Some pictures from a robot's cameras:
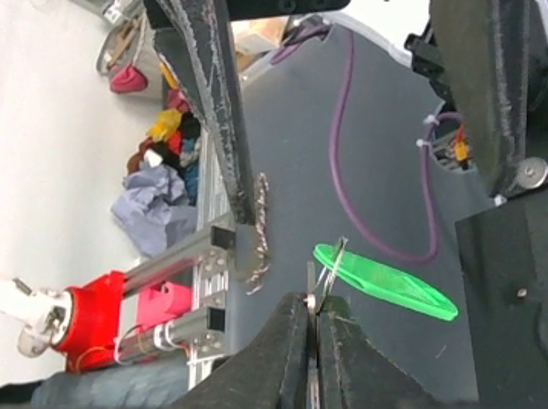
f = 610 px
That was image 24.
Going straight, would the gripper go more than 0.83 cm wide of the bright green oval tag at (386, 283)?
Yes.

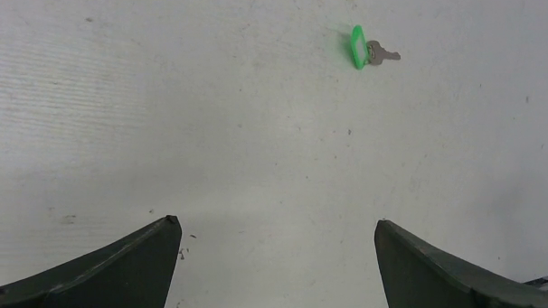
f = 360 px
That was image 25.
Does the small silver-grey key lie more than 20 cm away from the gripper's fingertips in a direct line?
Yes.

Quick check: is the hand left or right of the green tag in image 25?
left

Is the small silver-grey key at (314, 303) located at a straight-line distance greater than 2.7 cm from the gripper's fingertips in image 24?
No.

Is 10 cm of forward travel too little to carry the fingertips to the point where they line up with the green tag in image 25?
Yes.

